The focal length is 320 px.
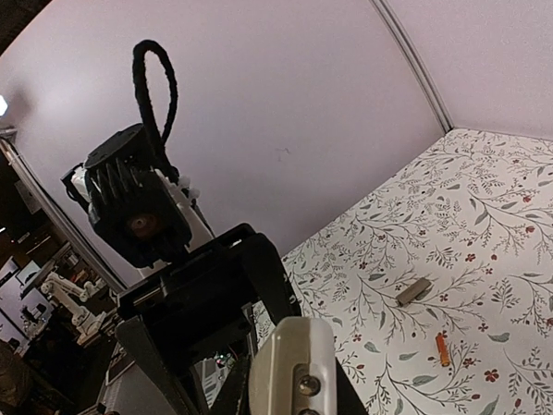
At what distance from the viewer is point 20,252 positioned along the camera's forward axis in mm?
3151

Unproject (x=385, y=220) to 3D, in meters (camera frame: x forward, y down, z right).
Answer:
(0.640, 0.027, 0.229)

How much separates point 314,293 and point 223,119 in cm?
44.8

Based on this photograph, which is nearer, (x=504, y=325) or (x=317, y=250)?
(x=504, y=325)

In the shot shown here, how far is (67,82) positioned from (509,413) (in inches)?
39.60

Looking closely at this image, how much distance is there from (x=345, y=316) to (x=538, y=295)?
300 mm

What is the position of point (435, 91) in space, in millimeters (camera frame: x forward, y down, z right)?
(771, -329, 445)

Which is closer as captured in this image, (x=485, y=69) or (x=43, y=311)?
(x=485, y=69)

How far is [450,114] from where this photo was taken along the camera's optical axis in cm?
77.7

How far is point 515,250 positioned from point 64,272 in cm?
150.8

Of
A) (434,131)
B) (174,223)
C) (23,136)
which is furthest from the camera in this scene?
(434,131)

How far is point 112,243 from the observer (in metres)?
0.12

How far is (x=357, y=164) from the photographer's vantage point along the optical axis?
81.5 centimetres

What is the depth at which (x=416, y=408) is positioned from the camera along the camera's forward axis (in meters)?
0.28

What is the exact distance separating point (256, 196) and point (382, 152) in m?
0.36

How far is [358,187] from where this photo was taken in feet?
2.73

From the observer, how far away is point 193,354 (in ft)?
0.62

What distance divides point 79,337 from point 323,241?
1248mm

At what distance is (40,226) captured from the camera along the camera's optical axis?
0.77m

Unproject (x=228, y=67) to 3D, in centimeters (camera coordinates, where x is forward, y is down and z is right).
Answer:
(69.8, -33.2, -11.4)

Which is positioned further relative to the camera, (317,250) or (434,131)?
(434,131)

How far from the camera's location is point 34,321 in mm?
2808

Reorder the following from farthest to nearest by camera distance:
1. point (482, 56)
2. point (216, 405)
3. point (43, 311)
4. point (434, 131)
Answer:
point (43, 311)
point (434, 131)
point (482, 56)
point (216, 405)
